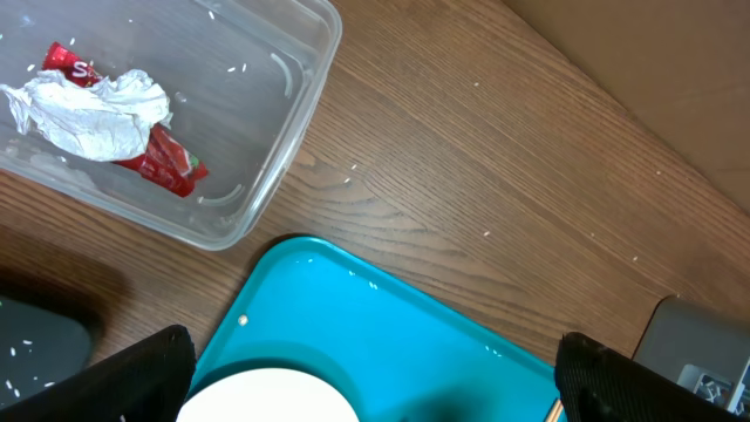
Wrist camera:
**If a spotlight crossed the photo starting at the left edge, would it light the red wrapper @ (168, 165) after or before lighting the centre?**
Before.

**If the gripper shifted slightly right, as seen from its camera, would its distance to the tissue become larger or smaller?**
Larger.

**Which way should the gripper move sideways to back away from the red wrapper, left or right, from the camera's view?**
Right.

